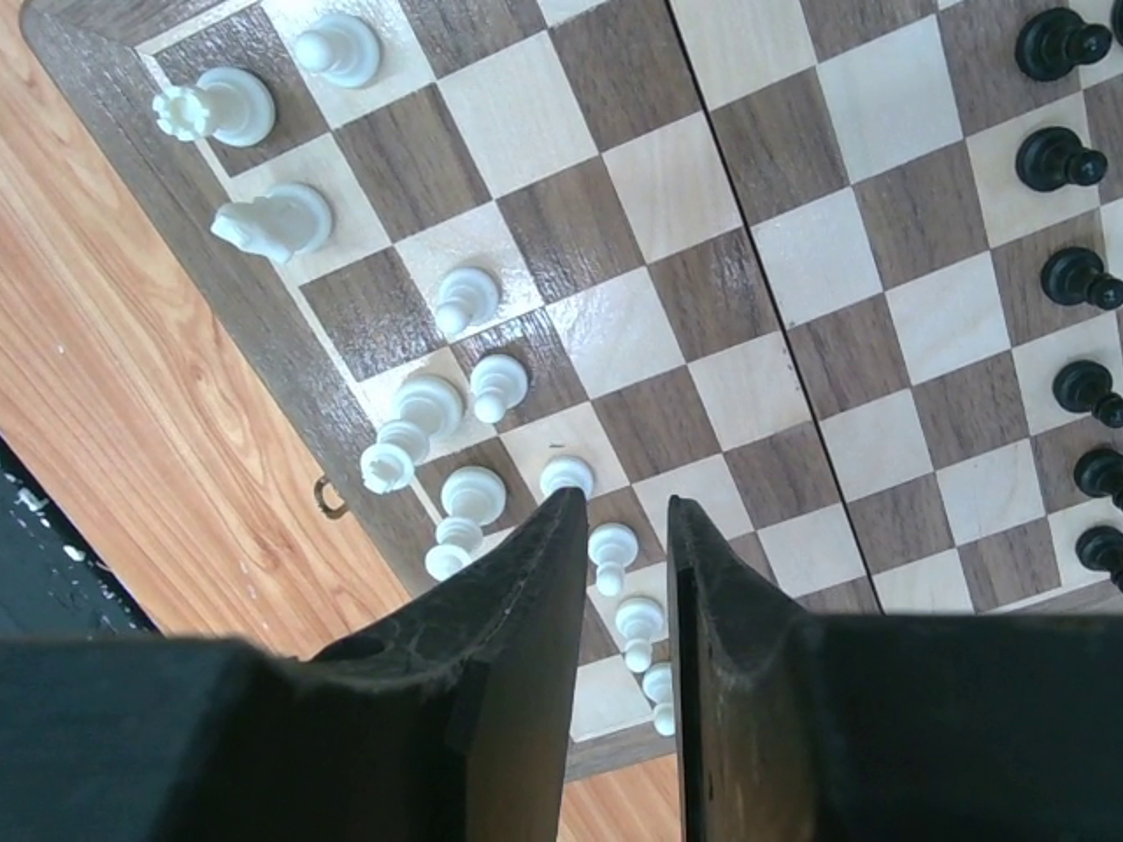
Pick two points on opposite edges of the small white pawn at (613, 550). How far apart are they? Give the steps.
Real size ≈ 2.3 cm
Opposite edges: (613, 523), (613, 595)
Size in the image = 595 − 523 = 72 px
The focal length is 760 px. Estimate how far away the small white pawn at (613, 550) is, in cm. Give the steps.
Distance = focal length × real size / size in the image = 760 × 2.3 / 72 = 24.3 cm
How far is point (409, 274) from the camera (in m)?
0.202
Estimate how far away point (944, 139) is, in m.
0.189
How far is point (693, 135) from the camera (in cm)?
18.8
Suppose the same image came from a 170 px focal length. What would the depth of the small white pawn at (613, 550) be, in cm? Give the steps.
Distance = focal length × real size / size in the image = 170 × 2.3 / 72 = 5.4 cm
